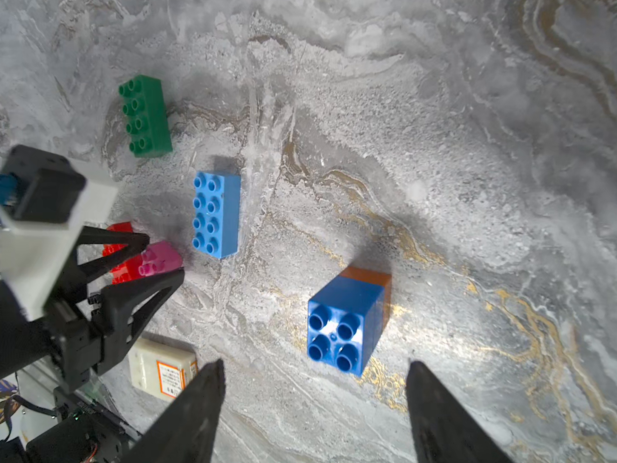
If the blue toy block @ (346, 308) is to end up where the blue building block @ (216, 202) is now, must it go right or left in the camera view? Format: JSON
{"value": "left"}
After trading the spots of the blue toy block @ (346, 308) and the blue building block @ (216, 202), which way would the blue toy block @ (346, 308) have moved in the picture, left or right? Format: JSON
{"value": "left"}
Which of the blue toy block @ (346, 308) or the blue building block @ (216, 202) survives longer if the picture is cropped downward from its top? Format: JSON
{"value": "the blue toy block"}
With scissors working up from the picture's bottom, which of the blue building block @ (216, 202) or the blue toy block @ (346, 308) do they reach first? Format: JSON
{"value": "the blue toy block"}
